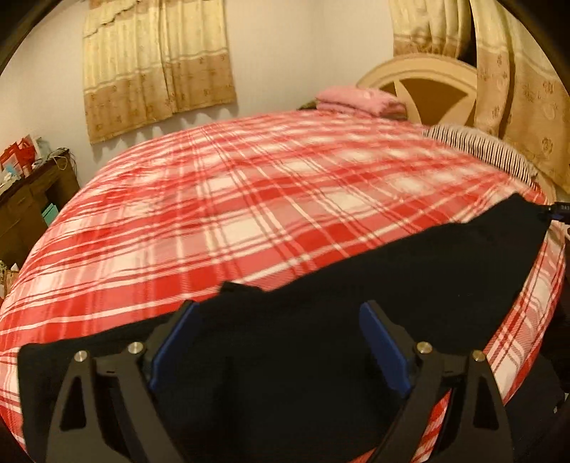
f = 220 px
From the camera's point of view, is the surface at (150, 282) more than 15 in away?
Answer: No
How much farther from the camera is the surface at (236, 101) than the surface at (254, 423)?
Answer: Approximately 66 in.
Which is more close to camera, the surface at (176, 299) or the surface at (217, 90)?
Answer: Pretty sure it's the surface at (176, 299).
